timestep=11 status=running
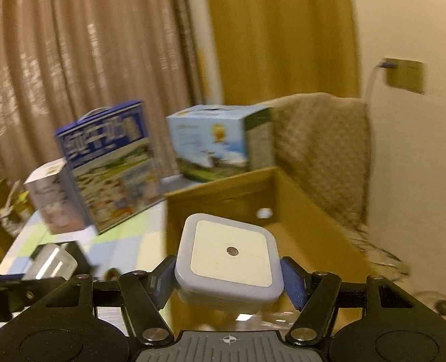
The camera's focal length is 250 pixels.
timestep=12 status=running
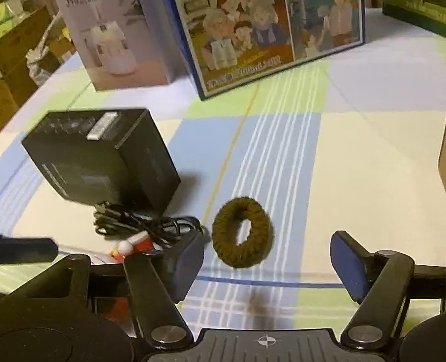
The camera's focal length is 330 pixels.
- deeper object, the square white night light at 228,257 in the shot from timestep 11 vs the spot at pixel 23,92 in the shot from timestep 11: the spot at pixel 23,92 in the shot from timestep 11
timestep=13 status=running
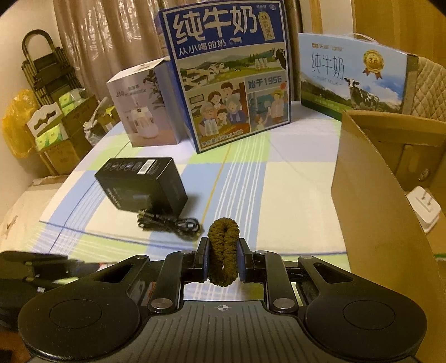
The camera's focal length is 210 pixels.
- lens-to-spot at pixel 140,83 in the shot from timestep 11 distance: 1.42 meters
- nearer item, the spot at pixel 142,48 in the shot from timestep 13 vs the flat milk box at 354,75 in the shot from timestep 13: the flat milk box at 354,75 in the shot from timestep 13
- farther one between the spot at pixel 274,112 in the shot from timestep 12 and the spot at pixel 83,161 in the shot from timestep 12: the spot at pixel 274,112 in the shot from timestep 12
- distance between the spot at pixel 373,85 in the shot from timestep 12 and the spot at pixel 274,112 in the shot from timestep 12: 0.11 meters
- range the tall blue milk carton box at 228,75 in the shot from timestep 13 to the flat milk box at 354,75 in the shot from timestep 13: 0.26 meters
